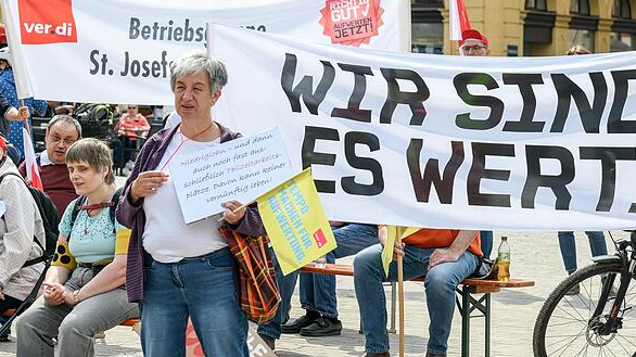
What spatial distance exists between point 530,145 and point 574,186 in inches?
12.3

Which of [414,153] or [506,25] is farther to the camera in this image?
[506,25]

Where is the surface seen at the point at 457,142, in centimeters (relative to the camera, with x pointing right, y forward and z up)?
(73, 782, 19)

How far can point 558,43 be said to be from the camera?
39431mm

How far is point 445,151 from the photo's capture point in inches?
308

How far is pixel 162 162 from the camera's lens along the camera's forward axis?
19.9 feet

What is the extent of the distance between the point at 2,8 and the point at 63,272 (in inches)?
142

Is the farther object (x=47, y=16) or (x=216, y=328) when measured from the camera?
(x=47, y=16)

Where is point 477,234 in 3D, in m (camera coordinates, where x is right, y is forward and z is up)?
(0.94, 8.76, -0.33)

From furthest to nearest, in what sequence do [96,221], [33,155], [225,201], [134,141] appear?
[134,141] → [33,155] → [96,221] → [225,201]

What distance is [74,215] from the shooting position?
7474 millimetres

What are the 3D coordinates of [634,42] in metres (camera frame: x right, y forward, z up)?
(9.35, 43.91, 4.01)

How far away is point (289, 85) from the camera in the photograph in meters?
7.91

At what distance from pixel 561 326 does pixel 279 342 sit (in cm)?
230

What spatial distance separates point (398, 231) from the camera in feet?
27.8

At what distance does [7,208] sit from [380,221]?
1.93m

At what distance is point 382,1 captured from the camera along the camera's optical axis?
10455mm

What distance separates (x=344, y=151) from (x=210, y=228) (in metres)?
2.08

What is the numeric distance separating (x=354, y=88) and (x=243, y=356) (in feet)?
7.45

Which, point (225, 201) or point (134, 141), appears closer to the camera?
point (225, 201)

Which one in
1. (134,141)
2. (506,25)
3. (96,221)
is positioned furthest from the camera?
(506,25)

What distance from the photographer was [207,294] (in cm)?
593

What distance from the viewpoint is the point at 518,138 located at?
7726 mm
